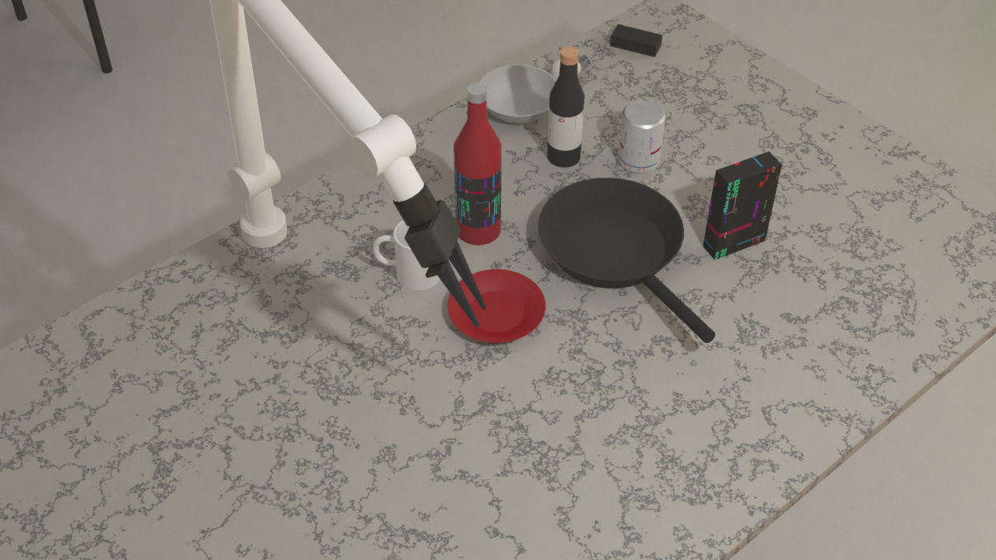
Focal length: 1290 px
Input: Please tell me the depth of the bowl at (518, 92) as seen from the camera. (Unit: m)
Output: about 2.42 m
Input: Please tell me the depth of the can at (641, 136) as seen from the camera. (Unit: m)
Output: about 2.21 m
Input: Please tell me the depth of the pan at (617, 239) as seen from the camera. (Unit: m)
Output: about 2.16 m
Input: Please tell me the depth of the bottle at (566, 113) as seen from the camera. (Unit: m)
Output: about 2.20 m
